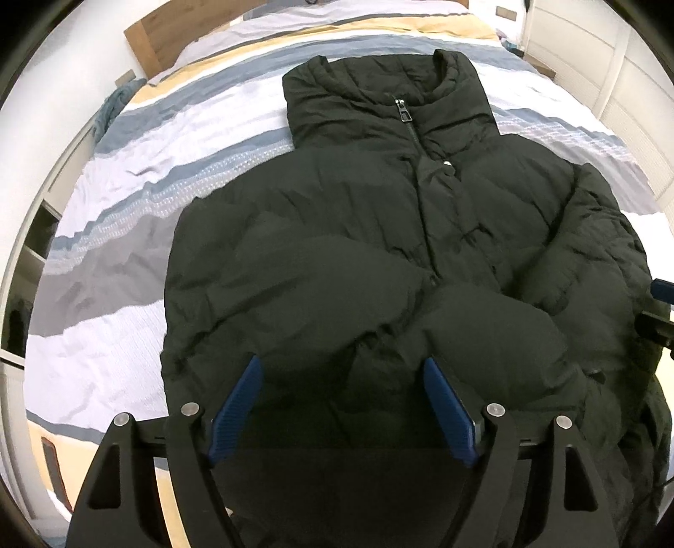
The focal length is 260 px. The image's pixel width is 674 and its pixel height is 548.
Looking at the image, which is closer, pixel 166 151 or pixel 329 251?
pixel 329 251

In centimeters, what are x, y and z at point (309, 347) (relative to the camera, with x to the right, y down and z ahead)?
(-1.8, 3.1, 13.1)

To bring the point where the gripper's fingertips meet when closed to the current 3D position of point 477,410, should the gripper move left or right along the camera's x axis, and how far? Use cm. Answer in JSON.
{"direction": "right", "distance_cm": 4.3}

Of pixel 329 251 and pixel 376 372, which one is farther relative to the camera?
pixel 329 251

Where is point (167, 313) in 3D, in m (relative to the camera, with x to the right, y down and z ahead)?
(-0.130, 0.019, 0.161)

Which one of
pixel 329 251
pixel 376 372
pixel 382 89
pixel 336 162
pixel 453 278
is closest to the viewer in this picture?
pixel 376 372

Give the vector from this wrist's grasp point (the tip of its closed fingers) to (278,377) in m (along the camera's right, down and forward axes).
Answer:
(-0.035, 0.013, 0.001)

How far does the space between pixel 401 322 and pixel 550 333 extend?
84 mm

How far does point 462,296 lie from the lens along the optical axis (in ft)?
0.427

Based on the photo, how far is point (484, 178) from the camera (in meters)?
0.214

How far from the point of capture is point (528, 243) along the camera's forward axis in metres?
0.198

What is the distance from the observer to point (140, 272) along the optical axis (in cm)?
26.2

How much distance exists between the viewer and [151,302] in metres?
0.244

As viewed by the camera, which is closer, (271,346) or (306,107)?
(271,346)

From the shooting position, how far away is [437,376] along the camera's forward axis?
92mm

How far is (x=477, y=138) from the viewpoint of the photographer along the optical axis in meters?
0.236

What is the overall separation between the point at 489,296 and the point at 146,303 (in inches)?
13.21

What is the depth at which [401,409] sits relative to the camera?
0.373ft

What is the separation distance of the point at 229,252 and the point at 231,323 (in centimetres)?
4.7

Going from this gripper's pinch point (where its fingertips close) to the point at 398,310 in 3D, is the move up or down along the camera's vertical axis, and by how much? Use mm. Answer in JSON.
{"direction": "up", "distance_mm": 23}

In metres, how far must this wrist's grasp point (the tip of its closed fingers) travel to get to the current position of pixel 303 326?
0.026

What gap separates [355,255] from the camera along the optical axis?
0.148 metres

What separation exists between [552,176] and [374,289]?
25.7cm

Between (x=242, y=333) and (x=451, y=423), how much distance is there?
121 millimetres

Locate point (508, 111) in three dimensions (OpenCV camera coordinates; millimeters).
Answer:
(295, -316, 315)

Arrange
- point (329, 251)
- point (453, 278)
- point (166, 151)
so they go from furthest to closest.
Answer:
point (166, 151) > point (453, 278) > point (329, 251)

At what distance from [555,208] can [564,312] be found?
14.7 cm
